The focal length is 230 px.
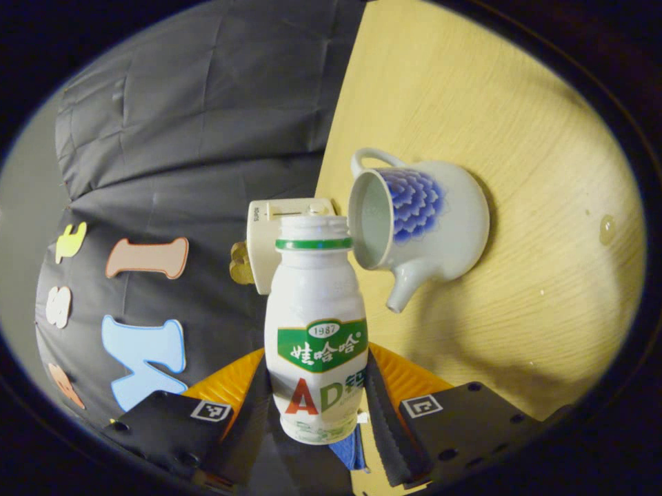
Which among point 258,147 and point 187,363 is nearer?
point 187,363

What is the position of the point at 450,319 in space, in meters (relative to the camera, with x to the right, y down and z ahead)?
(0.106, 0.070, 0.163)

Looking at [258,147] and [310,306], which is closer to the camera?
[310,306]

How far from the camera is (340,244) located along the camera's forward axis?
0.318 feet

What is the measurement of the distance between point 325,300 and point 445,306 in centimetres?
13.6

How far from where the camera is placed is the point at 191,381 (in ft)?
1.213

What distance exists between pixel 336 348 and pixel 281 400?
0.055 m

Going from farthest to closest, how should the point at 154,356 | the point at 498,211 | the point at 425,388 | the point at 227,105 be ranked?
the point at 227,105
the point at 154,356
the point at 498,211
the point at 425,388

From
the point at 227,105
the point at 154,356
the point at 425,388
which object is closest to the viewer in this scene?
the point at 425,388

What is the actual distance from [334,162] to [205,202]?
0.515 m

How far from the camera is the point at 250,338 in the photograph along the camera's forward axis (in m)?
0.486

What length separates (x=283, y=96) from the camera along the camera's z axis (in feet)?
1.673

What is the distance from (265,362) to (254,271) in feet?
1.063

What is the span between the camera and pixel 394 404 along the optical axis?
0.068 metres

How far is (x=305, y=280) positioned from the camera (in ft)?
0.306

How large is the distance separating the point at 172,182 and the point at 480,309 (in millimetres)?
936

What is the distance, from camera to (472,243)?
0.389 ft

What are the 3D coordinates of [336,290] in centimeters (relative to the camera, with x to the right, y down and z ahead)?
(0.2, 2.1, 9.5)

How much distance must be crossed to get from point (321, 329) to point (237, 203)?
2.429 feet

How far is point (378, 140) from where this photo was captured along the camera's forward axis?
0.867 ft

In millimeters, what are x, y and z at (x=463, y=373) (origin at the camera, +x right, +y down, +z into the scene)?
(115, 117, 130)

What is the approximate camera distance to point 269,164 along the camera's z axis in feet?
2.378

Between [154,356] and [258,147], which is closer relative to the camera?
[154,356]
